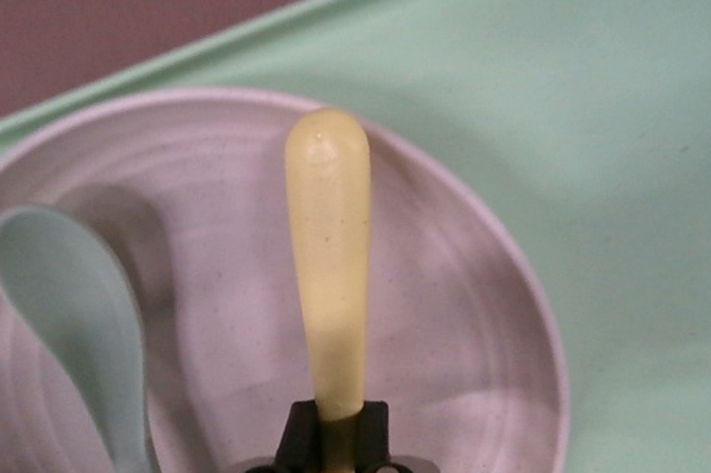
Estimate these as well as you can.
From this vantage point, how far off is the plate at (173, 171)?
roughly 169 millimetres
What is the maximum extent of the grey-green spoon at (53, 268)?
roughly 75 millimetres
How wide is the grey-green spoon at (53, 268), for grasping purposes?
roughly 29 millimetres
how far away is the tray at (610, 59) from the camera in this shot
roughly 164 millimetres
